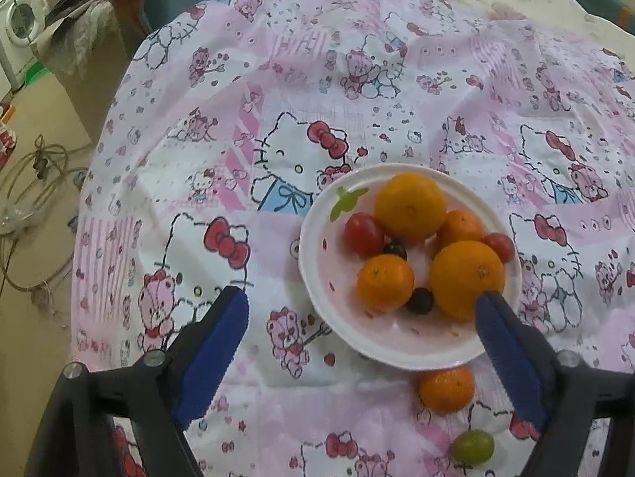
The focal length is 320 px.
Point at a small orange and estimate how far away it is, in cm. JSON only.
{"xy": [385, 277], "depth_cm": 23.8}
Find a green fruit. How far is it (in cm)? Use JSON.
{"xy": [473, 447], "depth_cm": 17.6}
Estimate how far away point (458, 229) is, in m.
0.27
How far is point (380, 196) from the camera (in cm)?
27.9
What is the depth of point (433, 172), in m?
0.32
